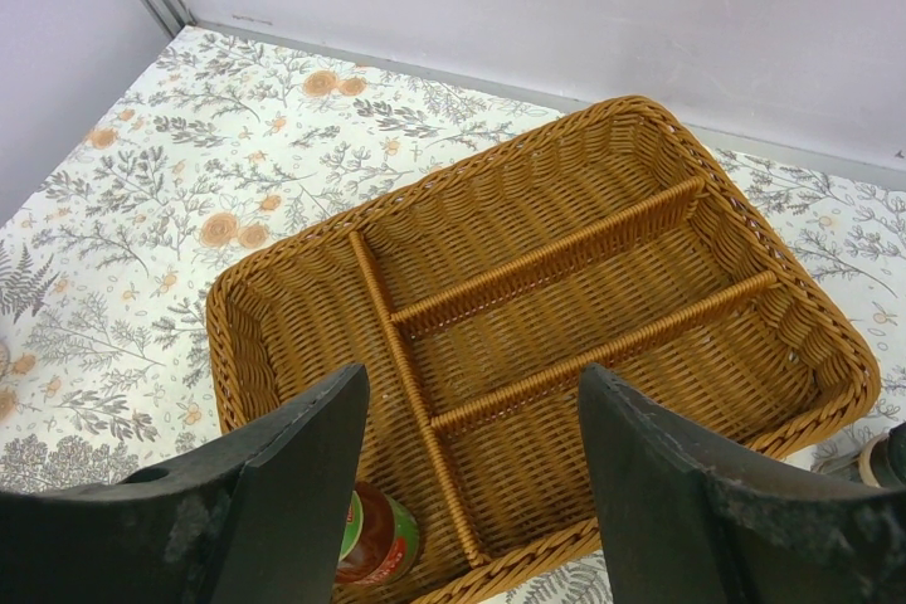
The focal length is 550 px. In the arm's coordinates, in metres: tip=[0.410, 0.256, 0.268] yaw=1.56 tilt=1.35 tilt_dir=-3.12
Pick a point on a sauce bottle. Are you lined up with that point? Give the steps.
Sauce bottle: pixel (380, 537)
Going straight down, the gripper lands at: (529, 503)
Gap right in the image ≈ -0.073 m
Gap up in the image ≈ -0.030 m
Image right, in the arm's axes = (cos(yaw), sin(yaw)) = (cos(1.56), sin(1.56)) = (0.011, 1.000)
Image up, in the arm's axes = (-sin(yaw), cos(yaw)) = (-1.000, 0.011)
Move = gap right × image right + gap up × image up = -0.073 × (0.011, 1.000) + (-0.030) × (-1.000, 0.011) = (0.029, -0.073) m
Target = tip + move = (0.410, 0.256) + (0.029, -0.073) = (0.439, 0.183) m
Distance to move = √(0.029² + (-0.073)²) = 0.079 m
Lined up (within 0.02 m)? 0.079 ≥ 0.02, so no
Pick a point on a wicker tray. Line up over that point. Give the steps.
Wicker tray: pixel (580, 251)
Going straight down, the gripper lands at: (529, 503)
Gap right in the image ≈ 0.048 m
Gap up in the image ≈ 0.177 m
Image right, in the arm's axes = (cos(yaw), sin(yaw)) = (cos(1.56), sin(1.56)) = (0.011, 1.000)
Image up, in the arm's axes = (-sin(yaw), cos(yaw)) = (-1.000, 0.011)
Move = gap right × image right + gap up × image up = 0.048 × (0.011, 1.000) + 0.177 × (-1.000, 0.011) = (-0.176, 0.050) m
Target = tip + move = (0.410, 0.256) + (-0.176, 0.050) = (0.234, 0.306) m
Distance to move = √((-0.176)² + 0.050²) = 0.183 m
Lined up before the move (within 0.02 m)? 0.183 ≥ 0.02, so no
